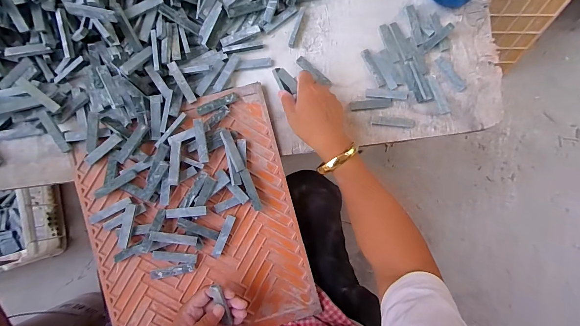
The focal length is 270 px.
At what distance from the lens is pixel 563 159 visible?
2.878ft

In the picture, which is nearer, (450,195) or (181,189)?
(181,189)

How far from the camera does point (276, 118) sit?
430 millimetres

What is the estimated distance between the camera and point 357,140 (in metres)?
0.42

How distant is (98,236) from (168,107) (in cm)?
20.7

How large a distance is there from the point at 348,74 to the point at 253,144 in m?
0.19

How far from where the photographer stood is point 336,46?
43.7cm

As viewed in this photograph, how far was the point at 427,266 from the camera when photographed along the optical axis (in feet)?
1.09

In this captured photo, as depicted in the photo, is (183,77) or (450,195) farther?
(450,195)

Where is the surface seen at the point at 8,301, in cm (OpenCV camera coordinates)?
(-70.1, 34.5, 68.8)

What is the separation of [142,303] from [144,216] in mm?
124

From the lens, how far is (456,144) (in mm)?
875

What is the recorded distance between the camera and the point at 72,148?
0.39 m

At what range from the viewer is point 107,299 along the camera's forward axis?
38.6 centimetres

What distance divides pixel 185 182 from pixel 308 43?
0.944 feet

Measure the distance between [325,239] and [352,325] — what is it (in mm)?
127

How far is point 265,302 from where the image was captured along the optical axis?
41.0 centimetres

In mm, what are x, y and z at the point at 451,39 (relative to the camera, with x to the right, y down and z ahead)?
(256, -197, 433)

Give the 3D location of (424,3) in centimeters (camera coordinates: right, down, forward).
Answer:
(21.5, -25.7, 43.8)

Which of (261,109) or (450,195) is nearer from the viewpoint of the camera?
(261,109)
